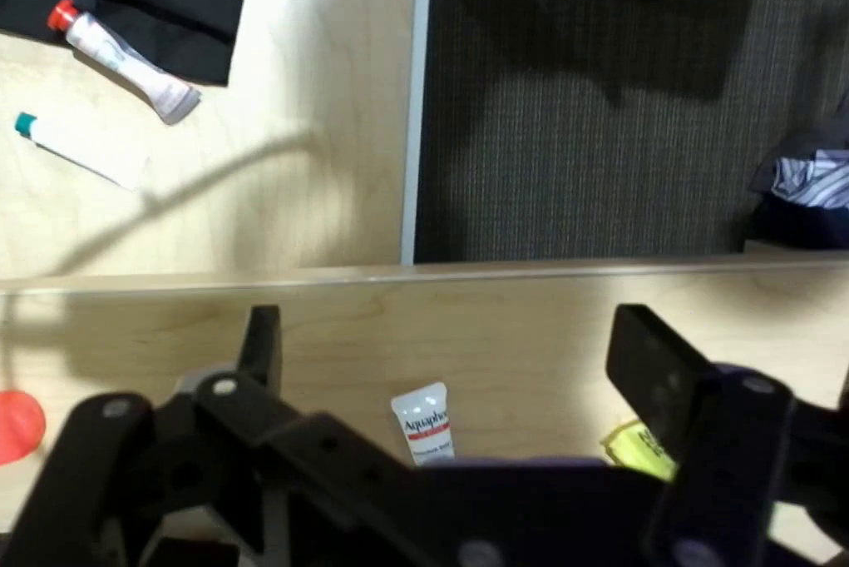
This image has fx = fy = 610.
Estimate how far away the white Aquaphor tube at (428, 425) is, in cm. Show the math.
Actual span: about 2.4 cm
Endpoints: (404, 434), (448, 418)
Apparent span = sqrt((448 - 404)^2 + (434 - 418)^2) = 47 px
Distance = focal length * actual span / apparent span = 610 * 2.4 / 47 = 31.1 cm
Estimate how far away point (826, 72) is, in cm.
107.8
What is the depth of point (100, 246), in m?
0.365
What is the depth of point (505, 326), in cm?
31.0
